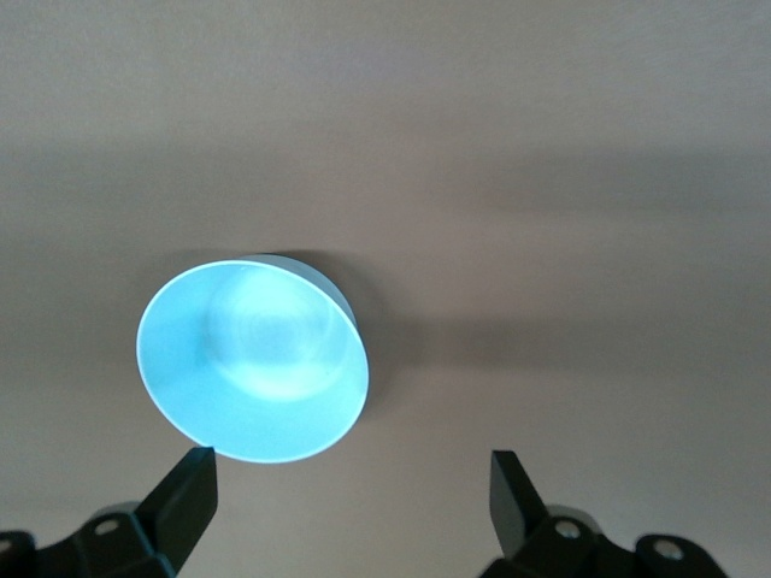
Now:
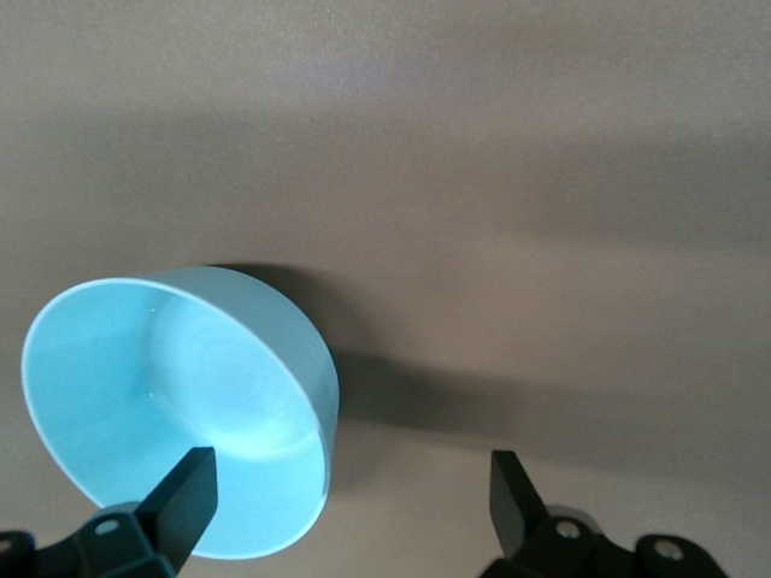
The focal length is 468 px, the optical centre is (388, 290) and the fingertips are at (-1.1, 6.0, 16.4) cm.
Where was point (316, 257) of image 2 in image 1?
[339, 242]
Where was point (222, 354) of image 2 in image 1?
[267, 319]
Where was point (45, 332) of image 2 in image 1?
[153, 314]
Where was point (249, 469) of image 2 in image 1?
[285, 407]
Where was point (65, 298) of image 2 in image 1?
[171, 284]
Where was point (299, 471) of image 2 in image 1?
[327, 401]
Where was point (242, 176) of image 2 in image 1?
[285, 188]
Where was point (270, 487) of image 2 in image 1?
[306, 414]
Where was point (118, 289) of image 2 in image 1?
[204, 273]
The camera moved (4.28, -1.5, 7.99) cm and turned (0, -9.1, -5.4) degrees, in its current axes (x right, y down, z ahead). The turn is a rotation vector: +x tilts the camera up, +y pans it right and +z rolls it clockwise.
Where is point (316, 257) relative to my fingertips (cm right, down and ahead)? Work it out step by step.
Same point in image 1: (339, 242)
Lens distortion: small
With the camera's turn undone = (339, 242) rotated by (0, 9.1, 5.4) degrees = (418, 241)
Parallax in x = 418 − 316 = 102 px
Pixels from centre = 418 − 388 = 30 px
Depth = (focal length × move right − pixels from centre × move ahead) / parallax = (468 × 4.28 − 30 × 7.99) / 102 = (2003.04 − 239.7) / 102 = 1763.34 / 102 = 17.3 cm
Right of the camera = (x − centre x) × depth / focal length = (316 − 388) × 17.3 / 468 = -2.7 cm
Down from the camera = (y − centre y) × depth / focal length = (257 − 290) × 17.3 / 468 = -1.2 cm
Offset = (right, down, depth) − fingertips = (-2.7, -1.2, 17.3) − (-1.1, 6.0, 16.4) = (-1.6, -7.2, 0.9) cm
Between the fingers? no
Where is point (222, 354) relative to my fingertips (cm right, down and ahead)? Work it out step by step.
Same point in image 1: (267, 319)
Lens distortion: small
With the camera's turn undone = (267, 319) rotated by (0, 9.1, 5.4) degrees = (342, 310)
Parallax in x = 342 − 222 = 120 px
Pixels from centre = 342 − 388 = -46 px
Depth = (focal length × move right − pixels from centre × move ahead) / parallax = (468 × 4.28 − (-46) × 7.99) / 120 = (2003.04 − (-367.54)) / 120 = 2370.58 / 120 = 19.8 cm
Right of the camera = (x − centre x) × depth / focal length = (222 − 388) × 19.8 / 468 = -7.0 cm
Down from the camera = (y − centre y) × depth / focal length = (354 − 290) × 19.8 / 468 = 2.7 cm
Offset = (right, down, depth) − fingertips = (-7.0, 2.7, 19.8) − (-1.1, 6.0, 16.4) = (-5.9, -3.3, 3.4) cm
Between the fingers? no
